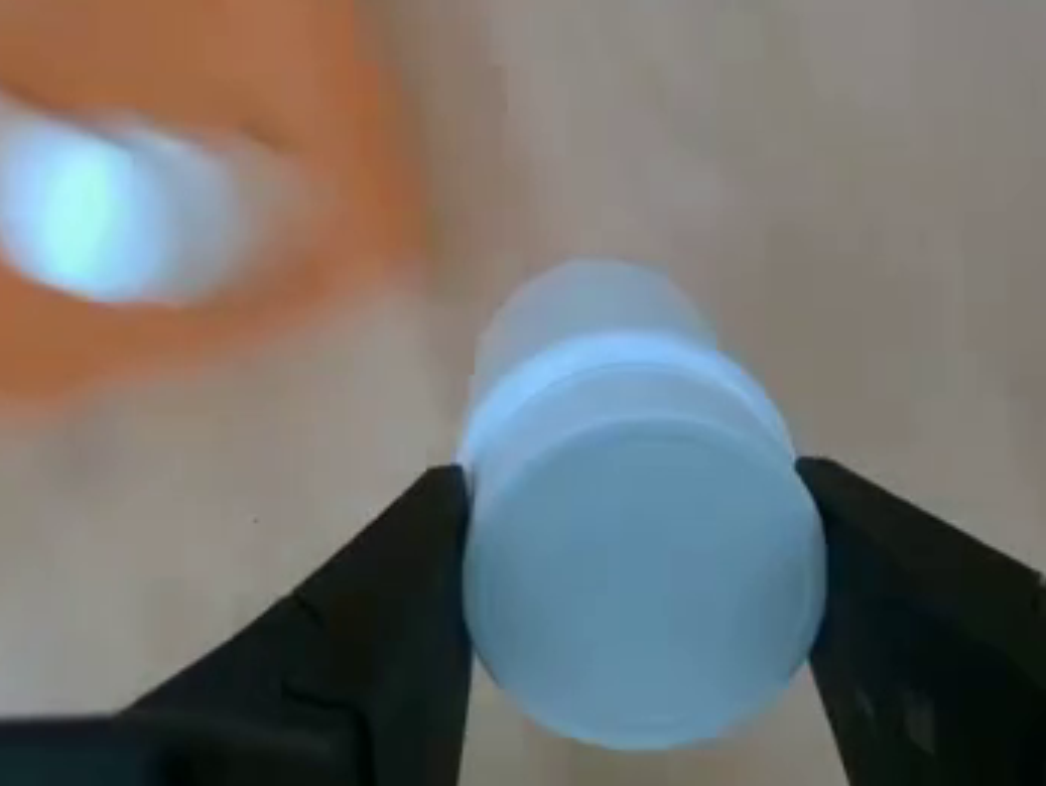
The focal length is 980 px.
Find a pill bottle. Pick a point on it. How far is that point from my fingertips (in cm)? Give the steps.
Where the fingertips would meet: at (622, 497), depth ≈ 11.0 cm
Pill bottle: at (636, 524), depth ≈ 9.2 cm
Ahead = object depth - fingertip depth = 9.2 - 11.0 = -1.8 cm
Right of the fingertips ≈ 0.0 cm
Down from the fingertips ≈ 0.0 cm
Distance = √(ahead² + right² + down²) = √((-1.8)² + 0.0² + 0.0²) = 1.8 cm
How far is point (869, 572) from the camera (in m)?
0.082
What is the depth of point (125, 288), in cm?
20.6
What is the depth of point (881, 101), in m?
0.218
